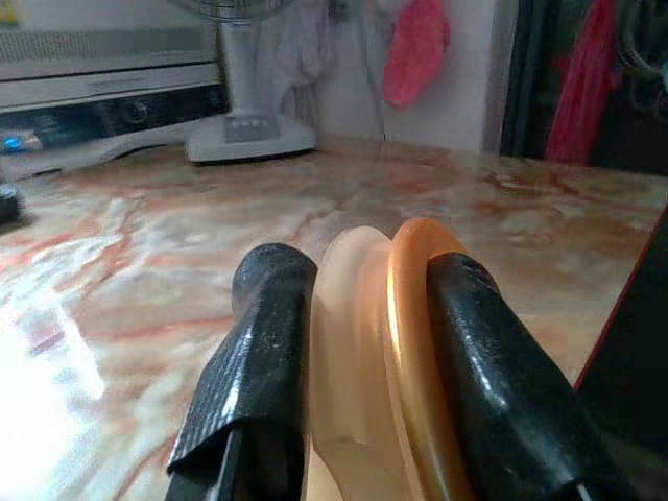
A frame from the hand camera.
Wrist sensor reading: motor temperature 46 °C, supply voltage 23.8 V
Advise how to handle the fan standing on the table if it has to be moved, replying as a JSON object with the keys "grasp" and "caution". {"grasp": "hold it by the upright stand or the base", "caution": "keep it upright, avoid the blades and cage, and watch for a power cord"}
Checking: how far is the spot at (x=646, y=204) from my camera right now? About 20.8 in
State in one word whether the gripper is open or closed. Closed
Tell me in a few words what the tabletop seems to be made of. Polished marble or similar stone
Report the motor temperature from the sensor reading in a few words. 46 °C
